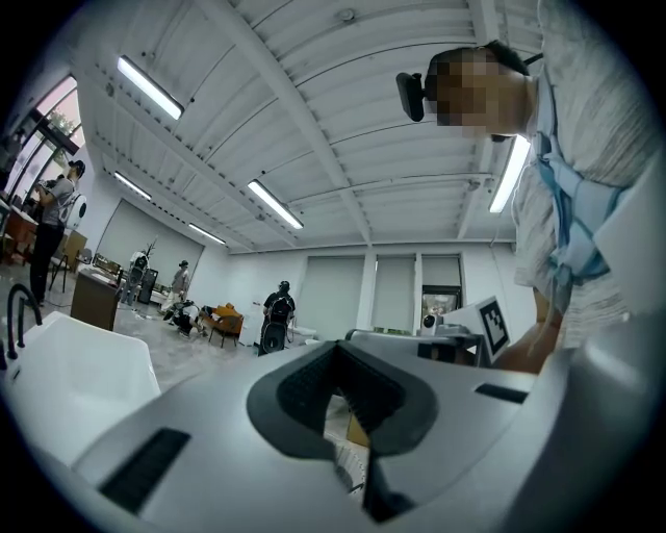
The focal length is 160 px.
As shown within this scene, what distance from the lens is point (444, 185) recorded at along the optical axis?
1750mm

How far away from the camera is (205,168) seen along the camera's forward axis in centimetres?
189.1

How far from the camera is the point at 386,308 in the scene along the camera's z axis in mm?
2912

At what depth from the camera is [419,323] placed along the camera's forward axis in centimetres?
246.4

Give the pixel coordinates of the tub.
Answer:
(72, 375)

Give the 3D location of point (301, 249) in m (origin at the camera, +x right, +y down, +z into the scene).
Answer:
(-0.866, -0.451, 4.202)

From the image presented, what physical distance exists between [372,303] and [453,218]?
2171 mm

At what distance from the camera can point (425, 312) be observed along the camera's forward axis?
8.778 feet

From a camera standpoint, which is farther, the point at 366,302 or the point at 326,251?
the point at 326,251

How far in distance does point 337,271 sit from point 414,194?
7.410ft

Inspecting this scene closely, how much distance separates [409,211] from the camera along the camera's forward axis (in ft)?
7.923

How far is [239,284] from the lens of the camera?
16.017 ft

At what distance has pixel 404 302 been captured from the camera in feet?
9.210

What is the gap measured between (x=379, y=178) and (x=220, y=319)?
4.295 meters

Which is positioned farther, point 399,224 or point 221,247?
point 221,247

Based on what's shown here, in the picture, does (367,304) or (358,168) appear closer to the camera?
(358,168)

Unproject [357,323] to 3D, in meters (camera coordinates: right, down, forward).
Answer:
(0.472, 1.114, 2.912)

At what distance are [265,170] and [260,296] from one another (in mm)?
3367
